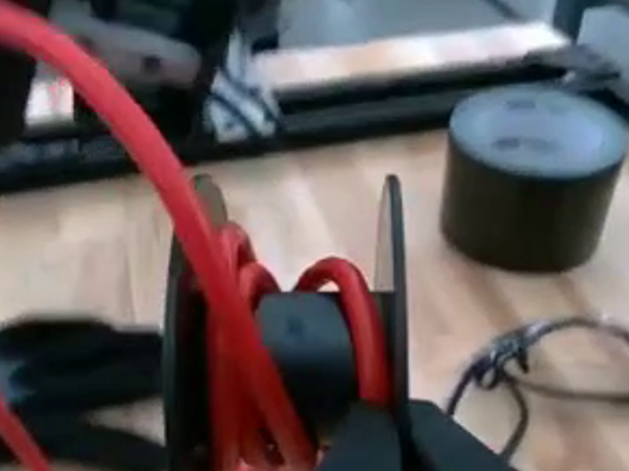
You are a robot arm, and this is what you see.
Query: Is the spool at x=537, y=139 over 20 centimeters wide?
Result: no
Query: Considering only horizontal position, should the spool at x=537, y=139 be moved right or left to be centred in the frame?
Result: left
